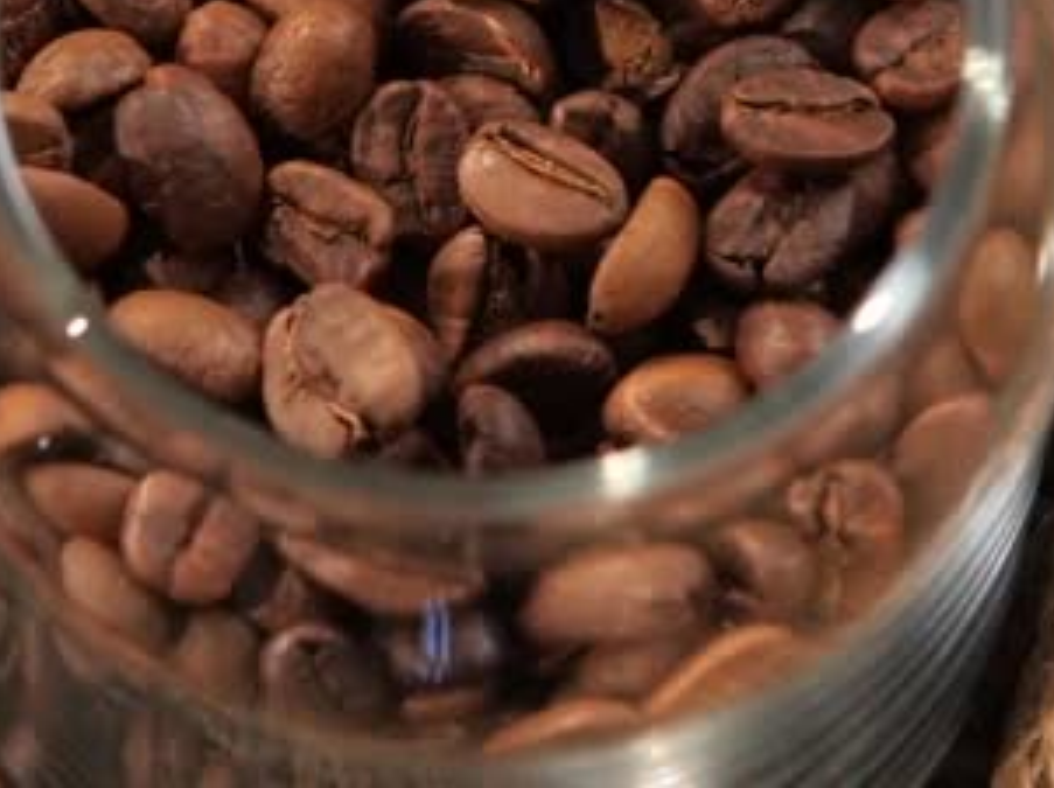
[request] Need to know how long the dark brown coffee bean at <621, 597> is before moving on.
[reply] About 0.011m
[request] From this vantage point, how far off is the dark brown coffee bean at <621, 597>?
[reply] About 0.266m
